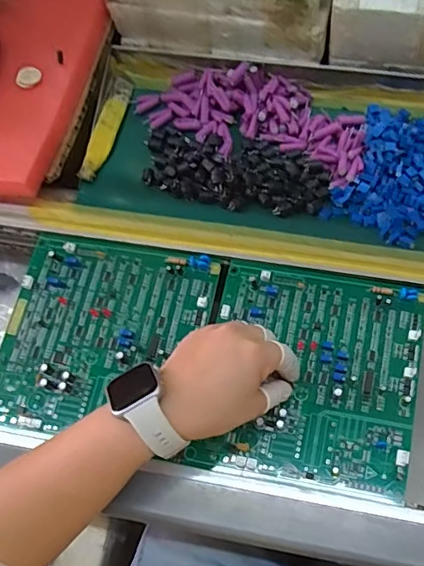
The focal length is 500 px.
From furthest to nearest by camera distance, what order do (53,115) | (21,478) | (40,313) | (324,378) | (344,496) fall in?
(53,115)
(40,313)
(324,378)
(344,496)
(21,478)

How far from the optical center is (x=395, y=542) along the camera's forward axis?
33.1 cm

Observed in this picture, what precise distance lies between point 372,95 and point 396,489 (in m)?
0.38

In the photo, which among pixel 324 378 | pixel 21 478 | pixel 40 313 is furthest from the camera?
pixel 40 313

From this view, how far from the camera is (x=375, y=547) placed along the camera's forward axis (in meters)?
0.33

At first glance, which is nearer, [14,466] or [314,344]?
[14,466]

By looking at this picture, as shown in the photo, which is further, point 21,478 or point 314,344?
point 314,344

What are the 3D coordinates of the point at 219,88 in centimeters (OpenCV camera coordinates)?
(1.1, -18.5, 53.5)

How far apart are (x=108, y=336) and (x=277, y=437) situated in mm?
175

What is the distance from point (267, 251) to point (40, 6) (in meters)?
0.34

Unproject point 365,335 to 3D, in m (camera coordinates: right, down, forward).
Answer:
(0.133, 0.046, 0.420)

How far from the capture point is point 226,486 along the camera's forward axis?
14.66 inches

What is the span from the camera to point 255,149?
1.665ft

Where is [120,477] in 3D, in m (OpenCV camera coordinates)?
(-0.063, 0.135, 0.338)

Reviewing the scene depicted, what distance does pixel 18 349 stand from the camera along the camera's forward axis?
46.2 centimetres

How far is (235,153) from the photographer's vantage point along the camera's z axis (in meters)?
0.51

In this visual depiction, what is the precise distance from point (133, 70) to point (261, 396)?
38.6 cm

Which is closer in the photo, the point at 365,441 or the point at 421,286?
the point at 365,441

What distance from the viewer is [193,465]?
39.4 cm

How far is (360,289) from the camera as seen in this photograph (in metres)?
0.44

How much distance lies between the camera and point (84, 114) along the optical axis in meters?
0.55

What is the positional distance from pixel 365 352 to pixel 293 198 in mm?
154

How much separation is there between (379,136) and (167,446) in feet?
1.12
